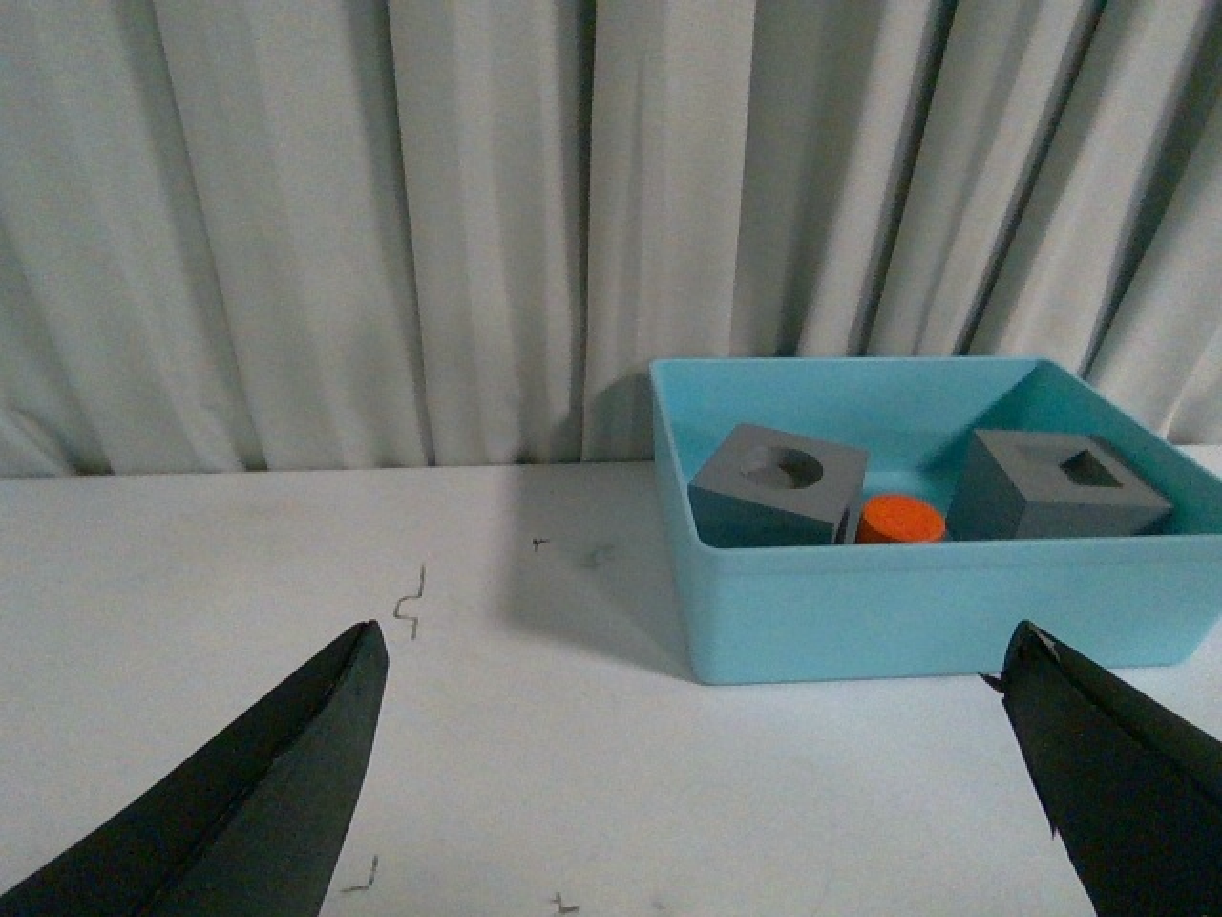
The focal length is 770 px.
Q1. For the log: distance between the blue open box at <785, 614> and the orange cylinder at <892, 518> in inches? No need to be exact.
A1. 5 in

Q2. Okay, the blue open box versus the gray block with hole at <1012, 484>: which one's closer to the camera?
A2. the blue open box

